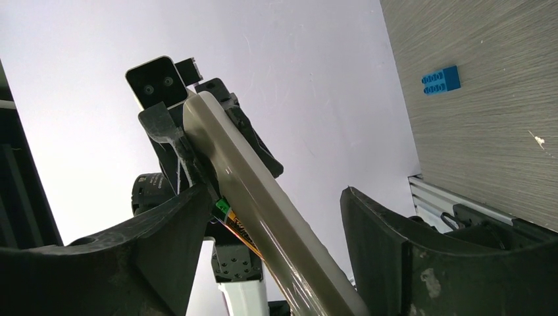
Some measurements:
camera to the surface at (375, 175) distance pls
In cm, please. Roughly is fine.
70 cm
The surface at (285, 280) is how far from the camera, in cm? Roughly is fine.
11 cm
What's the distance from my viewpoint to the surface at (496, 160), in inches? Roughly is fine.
14 in
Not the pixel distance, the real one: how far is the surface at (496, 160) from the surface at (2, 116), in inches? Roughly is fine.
112 in
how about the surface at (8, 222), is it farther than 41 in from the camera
yes
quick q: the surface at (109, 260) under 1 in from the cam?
no
